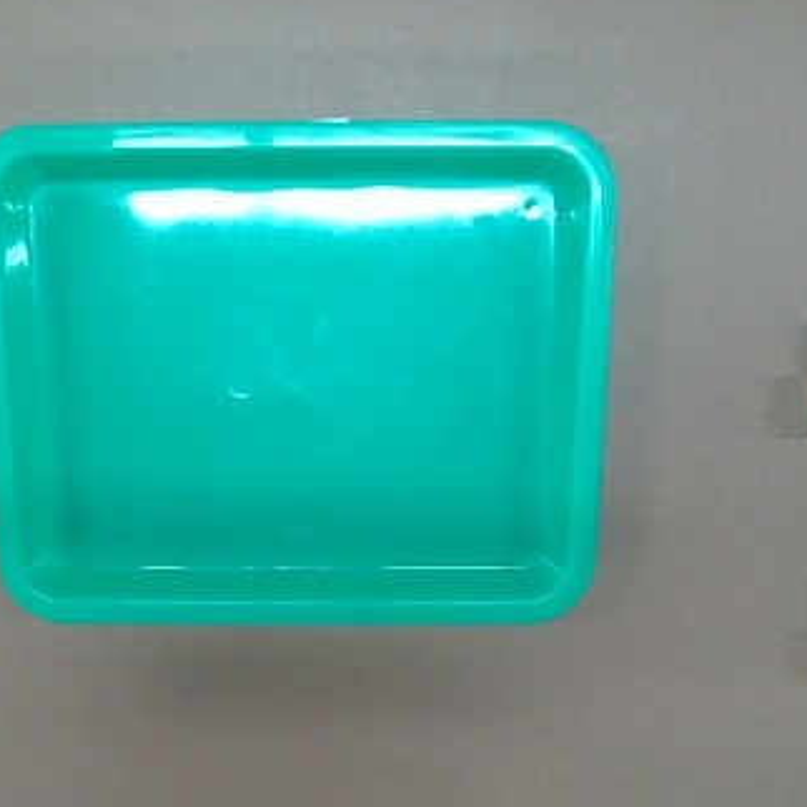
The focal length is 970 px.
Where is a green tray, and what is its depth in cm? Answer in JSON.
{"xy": [286, 139], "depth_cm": 48.9}
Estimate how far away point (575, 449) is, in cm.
52.2
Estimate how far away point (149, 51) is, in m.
0.505
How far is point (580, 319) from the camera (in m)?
0.508
